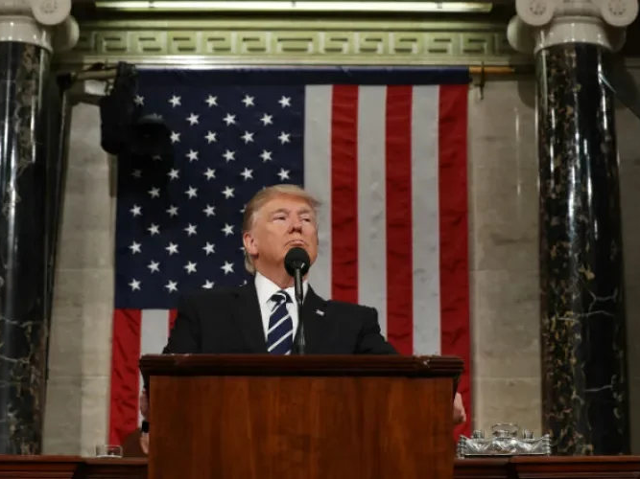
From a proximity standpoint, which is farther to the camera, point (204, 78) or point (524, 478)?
point (204, 78)

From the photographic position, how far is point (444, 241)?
1810cm

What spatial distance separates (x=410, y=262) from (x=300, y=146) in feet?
4.03

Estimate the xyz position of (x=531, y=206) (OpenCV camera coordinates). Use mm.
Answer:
(1588, -249, 18609)

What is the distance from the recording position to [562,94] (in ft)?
55.7

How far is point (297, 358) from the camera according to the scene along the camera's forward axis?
21.6 feet

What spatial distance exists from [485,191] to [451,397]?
1202 centimetres

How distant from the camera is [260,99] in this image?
18.5 metres

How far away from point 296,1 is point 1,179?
3.07m

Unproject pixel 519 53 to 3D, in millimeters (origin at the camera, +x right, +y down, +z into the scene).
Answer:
(1518, -1419, 18811)

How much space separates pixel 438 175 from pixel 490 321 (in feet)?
3.75

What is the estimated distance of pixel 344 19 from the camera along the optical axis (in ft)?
62.3

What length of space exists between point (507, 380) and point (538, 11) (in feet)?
9.08

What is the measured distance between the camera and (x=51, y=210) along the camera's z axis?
17.2 meters

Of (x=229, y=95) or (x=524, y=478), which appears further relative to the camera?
(x=229, y=95)

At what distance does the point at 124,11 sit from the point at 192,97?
0.94 metres

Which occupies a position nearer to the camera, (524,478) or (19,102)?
(524,478)

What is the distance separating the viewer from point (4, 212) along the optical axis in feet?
54.1

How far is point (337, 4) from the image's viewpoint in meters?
18.7

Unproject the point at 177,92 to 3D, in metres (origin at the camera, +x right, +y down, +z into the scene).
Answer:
(-1.06, -1.10, 18.43)

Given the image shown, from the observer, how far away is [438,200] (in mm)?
18228
